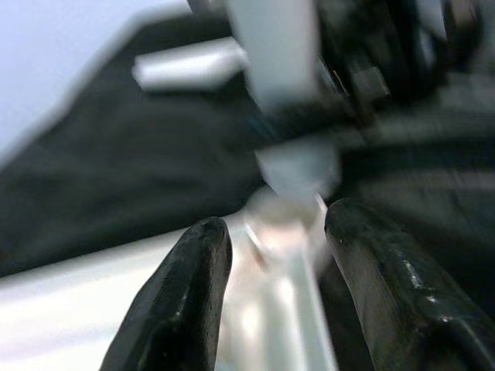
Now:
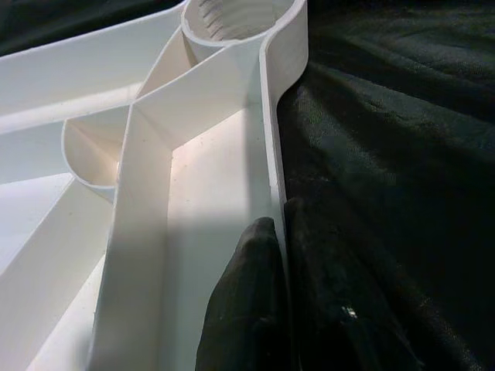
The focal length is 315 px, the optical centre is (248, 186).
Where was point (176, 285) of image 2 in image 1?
out of view
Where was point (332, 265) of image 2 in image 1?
on the gripper
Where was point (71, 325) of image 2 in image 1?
out of view
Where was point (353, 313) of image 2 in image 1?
on the gripper
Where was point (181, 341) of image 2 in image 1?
out of view
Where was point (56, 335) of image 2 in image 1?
out of view
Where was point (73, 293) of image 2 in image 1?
out of view
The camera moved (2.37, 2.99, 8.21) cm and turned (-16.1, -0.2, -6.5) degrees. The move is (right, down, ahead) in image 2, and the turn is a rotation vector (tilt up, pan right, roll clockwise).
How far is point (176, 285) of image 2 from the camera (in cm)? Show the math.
In image 1: out of view, so can't triangulate
Estimated depth: about 12.4 cm
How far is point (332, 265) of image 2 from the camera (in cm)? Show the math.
In image 1: it moves with the camera, so can't triangulate
Estimated depth: about 6.4 cm
